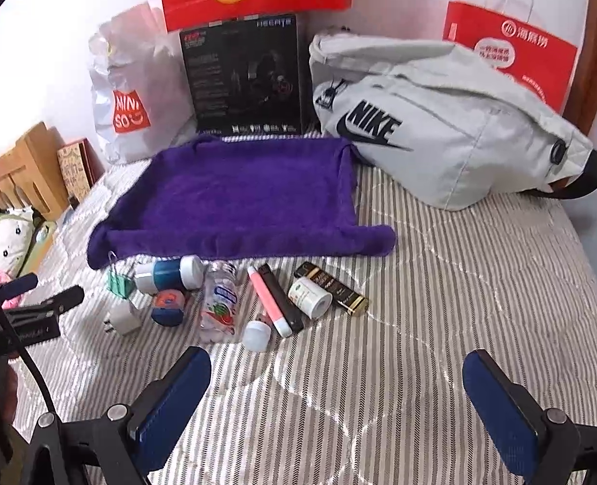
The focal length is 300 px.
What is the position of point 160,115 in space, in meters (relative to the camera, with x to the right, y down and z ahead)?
(-0.261, -0.236, 0.472)

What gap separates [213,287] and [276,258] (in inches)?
3.40

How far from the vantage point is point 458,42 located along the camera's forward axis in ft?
1.06

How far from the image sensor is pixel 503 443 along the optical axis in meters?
0.06

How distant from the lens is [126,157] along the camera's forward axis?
0.53 metres

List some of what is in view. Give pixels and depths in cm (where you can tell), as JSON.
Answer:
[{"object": "clear bottle", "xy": [221, 306]}, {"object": "pink stick", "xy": [267, 302], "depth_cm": 27.7}, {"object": "white plug adapter", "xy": [123, 321], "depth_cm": 27.1}, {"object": "black box", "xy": [247, 78], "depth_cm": 45.5}, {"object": "grey Nike bag", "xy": [447, 131], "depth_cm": 29.3}, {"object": "mint binder clip", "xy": [121, 285], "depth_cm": 31.6}]

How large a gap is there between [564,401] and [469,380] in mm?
233

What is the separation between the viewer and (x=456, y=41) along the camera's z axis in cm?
32.6

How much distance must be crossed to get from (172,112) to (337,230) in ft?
1.36

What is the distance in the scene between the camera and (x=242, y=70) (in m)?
0.44

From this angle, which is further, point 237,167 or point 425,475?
point 237,167

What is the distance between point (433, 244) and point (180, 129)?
1.650ft

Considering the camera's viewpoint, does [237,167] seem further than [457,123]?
Yes

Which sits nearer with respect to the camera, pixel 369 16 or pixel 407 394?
pixel 407 394

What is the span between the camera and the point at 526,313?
245 mm

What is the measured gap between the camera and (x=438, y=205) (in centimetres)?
36.1

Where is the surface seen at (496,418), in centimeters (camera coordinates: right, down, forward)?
(6.1, 5.5, 6.5)

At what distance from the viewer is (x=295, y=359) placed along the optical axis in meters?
0.25
